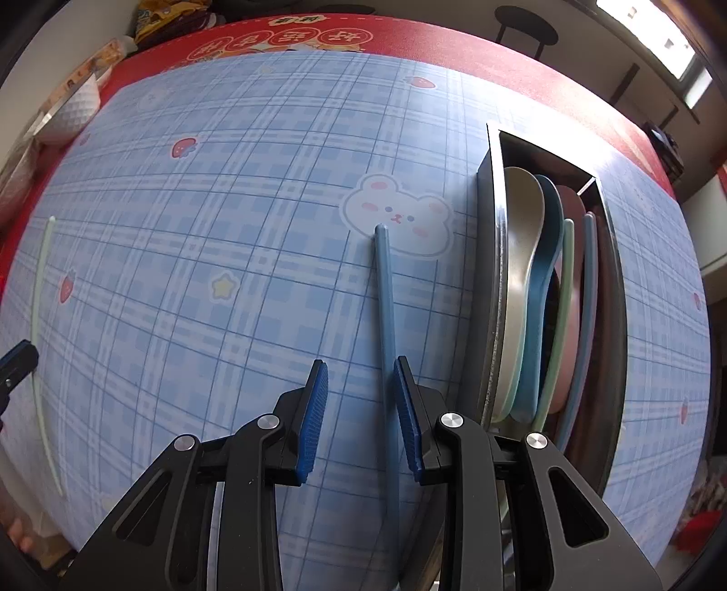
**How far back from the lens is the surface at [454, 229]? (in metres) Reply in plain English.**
The camera sees the surface at [454, 229] at a depth of 0.156m.

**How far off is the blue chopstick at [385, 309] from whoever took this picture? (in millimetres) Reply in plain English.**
The blue chopstick at [385, 309] sits 138mm from the camera.

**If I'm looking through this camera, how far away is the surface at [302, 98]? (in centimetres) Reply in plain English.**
The depth of the surface at [302, 98] is 19.1cm.

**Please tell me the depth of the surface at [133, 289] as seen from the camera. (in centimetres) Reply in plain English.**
The surface at [133, 289] appears at a camera distance of 14.0cm.

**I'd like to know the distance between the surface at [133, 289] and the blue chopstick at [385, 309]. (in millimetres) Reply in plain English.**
The distance separating the surface at [133, 289] and the blue chopstick at [385, 309] is roughly 161mm.

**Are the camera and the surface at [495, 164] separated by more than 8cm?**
Yes.

